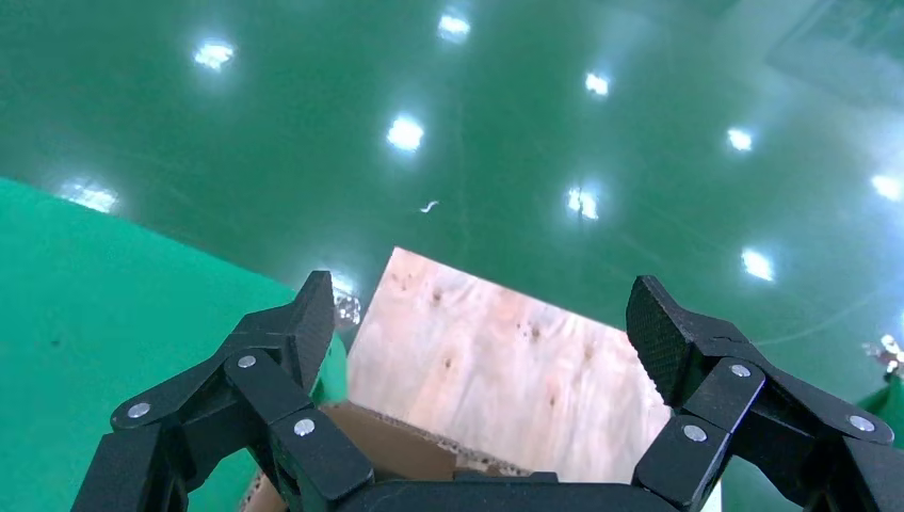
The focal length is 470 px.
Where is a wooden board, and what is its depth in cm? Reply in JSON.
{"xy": [506, 373], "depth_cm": 57.8}
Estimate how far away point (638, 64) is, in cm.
89.8
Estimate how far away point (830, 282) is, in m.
0.757
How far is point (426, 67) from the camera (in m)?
0.780
